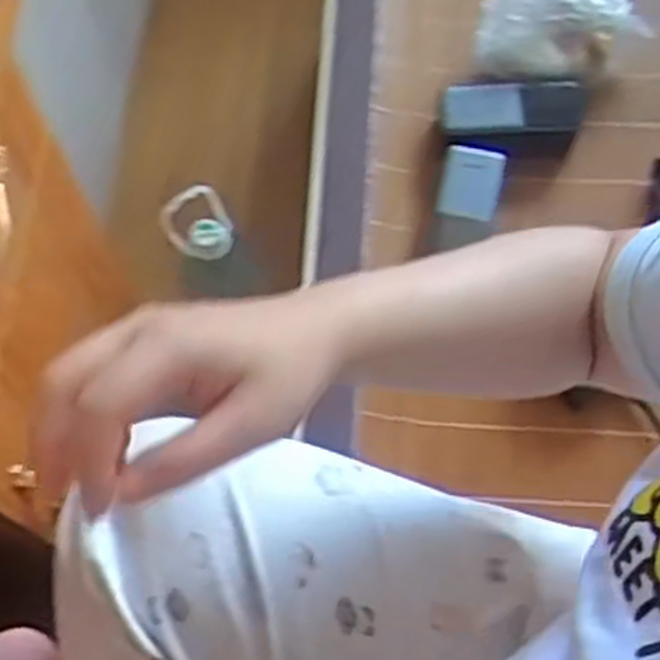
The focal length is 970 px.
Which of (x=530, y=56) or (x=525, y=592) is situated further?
(x=530, y=56)

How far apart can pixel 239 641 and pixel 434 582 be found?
0.122m

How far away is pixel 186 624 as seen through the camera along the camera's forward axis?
1.875ft

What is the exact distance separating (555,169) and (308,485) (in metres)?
0.416

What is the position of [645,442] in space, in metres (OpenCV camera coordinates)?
(0.267, 0.095, 0.829)

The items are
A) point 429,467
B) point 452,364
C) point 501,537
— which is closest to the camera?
point 452,364

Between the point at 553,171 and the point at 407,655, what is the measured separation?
0.476 meters

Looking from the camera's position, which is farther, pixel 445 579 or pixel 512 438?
pixel 512 438

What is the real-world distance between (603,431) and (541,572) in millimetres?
237

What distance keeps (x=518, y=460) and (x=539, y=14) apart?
1.288 ft

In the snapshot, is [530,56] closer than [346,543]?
No

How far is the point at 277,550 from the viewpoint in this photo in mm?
589

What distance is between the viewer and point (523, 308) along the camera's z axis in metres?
0.516

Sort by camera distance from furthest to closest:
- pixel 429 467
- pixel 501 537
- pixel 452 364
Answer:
pixel 429 467 > pixel 501 537 > pixel 452 364

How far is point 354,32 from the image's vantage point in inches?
38.37

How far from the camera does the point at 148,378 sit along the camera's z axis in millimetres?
382

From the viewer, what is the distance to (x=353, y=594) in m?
0.587

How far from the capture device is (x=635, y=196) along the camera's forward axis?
0.882m

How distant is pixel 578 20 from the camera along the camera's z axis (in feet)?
2.845

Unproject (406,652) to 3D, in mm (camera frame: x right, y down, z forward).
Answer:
(45, 189, 579)

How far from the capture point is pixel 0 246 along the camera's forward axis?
2.137 ft

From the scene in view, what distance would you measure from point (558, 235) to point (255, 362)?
239mm

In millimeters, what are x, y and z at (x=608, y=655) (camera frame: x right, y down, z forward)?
(109, 127, 387)
